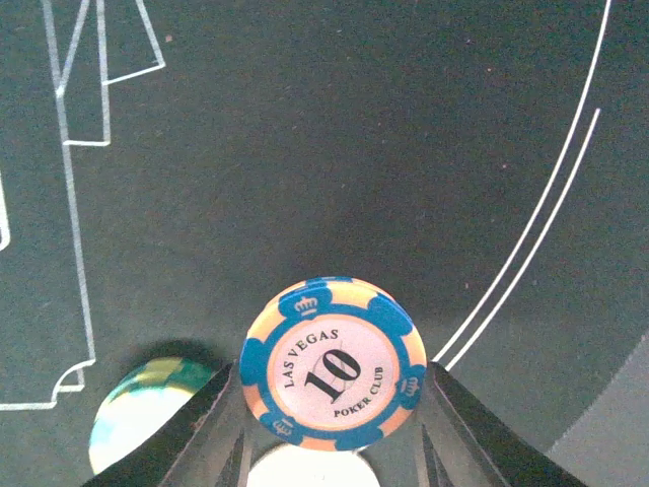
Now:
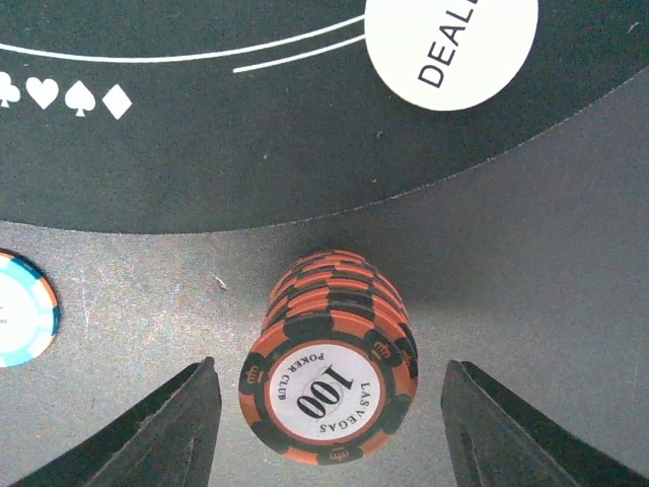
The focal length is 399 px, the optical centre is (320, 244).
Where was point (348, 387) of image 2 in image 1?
moved
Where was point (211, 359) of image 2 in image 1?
on the gripper
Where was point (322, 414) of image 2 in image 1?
moved
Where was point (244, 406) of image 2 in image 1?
moved
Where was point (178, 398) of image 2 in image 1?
on the gripper
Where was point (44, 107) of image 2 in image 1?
out of view
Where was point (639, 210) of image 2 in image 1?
out of view
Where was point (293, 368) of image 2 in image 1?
moved
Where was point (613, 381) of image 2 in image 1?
out of view
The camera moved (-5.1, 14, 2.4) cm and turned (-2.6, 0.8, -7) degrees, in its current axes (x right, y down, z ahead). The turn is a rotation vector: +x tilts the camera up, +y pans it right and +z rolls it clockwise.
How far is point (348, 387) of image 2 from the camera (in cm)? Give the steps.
In image 1: it moved, so can't triangulate
Depth by eye ≈ 8.9 cm
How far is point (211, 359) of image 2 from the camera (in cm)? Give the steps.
In image 1: it moves with the camera, so can't triangulate
Depth by eye ≈ 9.2 cm
